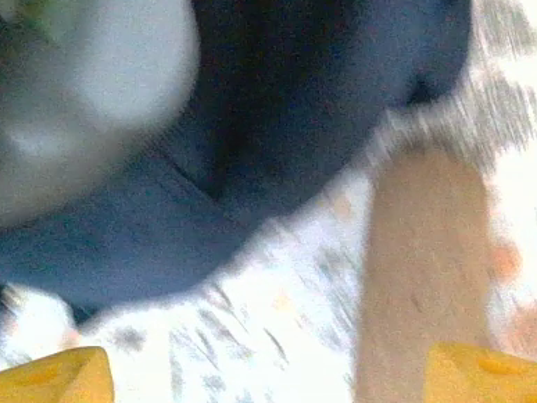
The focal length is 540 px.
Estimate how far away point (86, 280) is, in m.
0.184
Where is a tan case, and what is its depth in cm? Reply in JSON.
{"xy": [422, 300], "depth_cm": 27.3}
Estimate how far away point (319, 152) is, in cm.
14.6
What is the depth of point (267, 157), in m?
0.145
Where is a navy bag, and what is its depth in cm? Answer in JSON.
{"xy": [285, 38], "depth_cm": 14.7}
